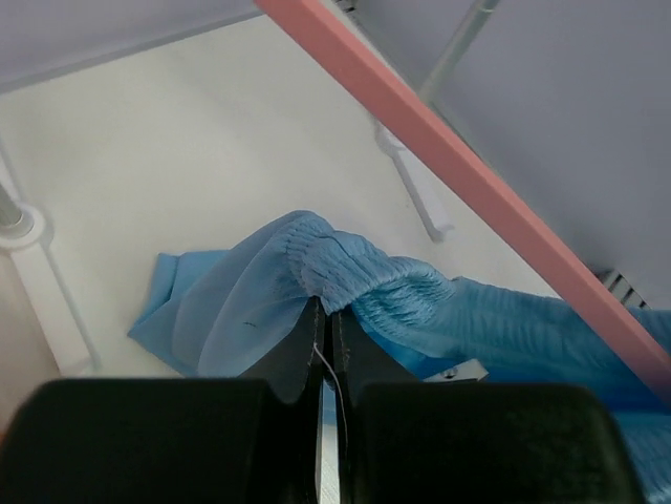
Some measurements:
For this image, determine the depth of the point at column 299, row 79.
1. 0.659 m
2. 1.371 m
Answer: 1
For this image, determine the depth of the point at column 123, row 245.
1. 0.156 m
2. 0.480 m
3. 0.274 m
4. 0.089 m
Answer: 2
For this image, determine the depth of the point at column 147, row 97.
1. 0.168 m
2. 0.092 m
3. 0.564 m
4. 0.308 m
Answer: 3
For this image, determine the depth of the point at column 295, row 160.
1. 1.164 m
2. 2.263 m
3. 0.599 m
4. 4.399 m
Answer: 3
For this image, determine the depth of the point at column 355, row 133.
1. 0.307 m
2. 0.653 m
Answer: 2
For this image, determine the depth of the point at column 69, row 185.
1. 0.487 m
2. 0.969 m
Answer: 1
